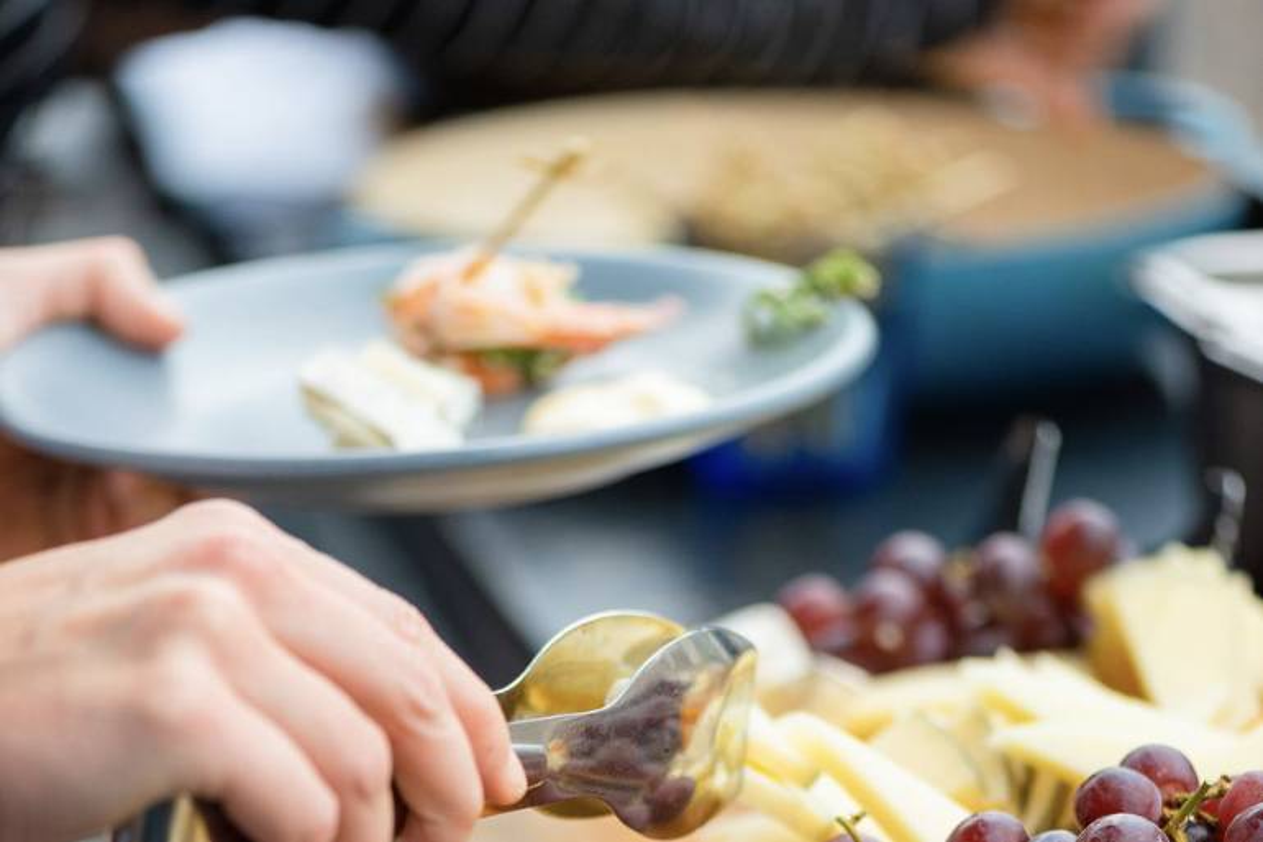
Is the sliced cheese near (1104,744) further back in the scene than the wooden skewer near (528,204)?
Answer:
No
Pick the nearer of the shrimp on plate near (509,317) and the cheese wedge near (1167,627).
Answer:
The cheese wedge is nearer.
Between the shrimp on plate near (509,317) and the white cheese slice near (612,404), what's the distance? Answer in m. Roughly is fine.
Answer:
I get 0.06m.
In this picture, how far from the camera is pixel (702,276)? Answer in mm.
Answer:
Roughly 799mm from the viewpoint.
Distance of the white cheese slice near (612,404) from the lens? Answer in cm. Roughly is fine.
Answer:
Close to 71cm.
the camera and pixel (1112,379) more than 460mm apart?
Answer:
Yes
